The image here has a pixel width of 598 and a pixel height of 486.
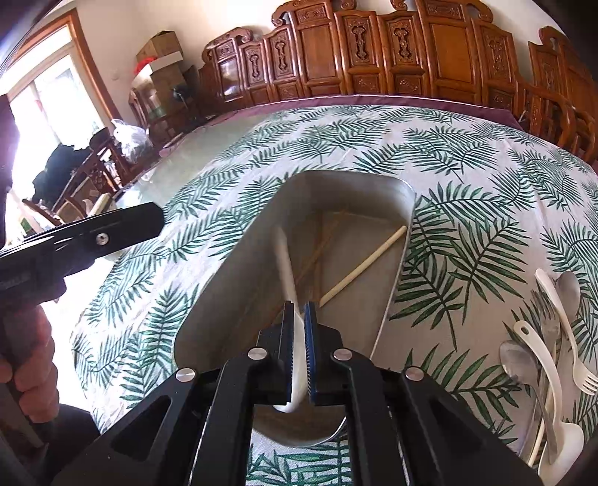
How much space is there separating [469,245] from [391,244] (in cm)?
8.2

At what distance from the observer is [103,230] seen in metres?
0.073

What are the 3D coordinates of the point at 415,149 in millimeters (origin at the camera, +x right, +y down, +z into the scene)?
(183, -160, 297)

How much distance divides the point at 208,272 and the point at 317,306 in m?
0.132

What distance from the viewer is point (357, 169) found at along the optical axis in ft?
0.970

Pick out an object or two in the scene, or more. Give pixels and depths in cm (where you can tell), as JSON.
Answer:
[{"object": "white plastic spoon", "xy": [285, 262], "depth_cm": 21.1}, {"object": "pale chopstick", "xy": [364, 264], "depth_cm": 19.3}, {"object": "long metal tray", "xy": [232, 269], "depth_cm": 17.5}, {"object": "white fork", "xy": [561, 310]}]

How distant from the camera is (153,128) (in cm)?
122.4

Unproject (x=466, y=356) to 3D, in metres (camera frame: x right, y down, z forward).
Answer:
(0.123, 0.075, 0.121)

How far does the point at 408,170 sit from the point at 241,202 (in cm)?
23.4

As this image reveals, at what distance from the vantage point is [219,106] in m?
1.448

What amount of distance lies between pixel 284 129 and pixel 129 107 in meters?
1.896

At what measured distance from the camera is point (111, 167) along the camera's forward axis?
110.1 centimetres

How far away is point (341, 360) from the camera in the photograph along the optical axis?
7.3 centimetres

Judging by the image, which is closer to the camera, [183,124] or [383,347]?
[383,347]

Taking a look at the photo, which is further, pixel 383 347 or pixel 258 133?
pixel 258 133

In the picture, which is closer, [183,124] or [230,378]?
[230,378]

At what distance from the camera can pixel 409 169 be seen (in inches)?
10.51

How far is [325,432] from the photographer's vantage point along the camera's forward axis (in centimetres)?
11.8
